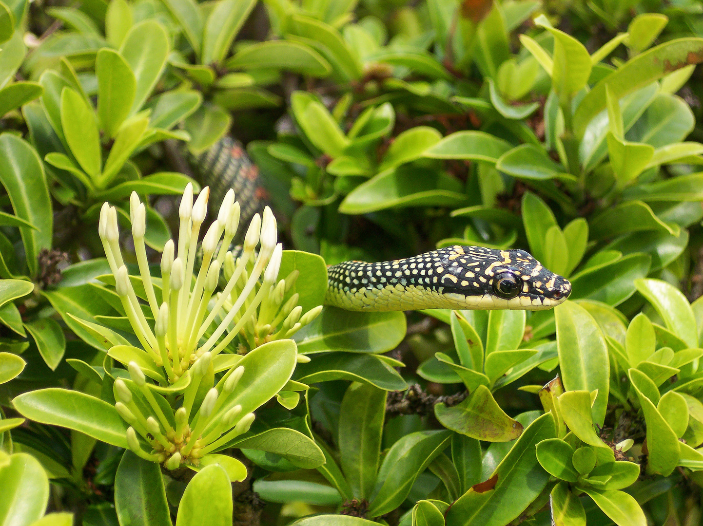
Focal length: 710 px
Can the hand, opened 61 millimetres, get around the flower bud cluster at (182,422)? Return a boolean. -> true
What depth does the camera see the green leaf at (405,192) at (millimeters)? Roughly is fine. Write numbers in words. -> two hundred twenty-six millimetres
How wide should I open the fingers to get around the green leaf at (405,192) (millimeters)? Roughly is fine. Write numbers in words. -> thirteen millimetres
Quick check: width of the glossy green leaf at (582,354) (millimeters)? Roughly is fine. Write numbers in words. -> twelve millimetres
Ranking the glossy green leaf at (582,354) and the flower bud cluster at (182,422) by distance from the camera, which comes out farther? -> the glossy green leaf
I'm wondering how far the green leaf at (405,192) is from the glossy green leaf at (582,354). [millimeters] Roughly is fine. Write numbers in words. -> eighty-one millimetres
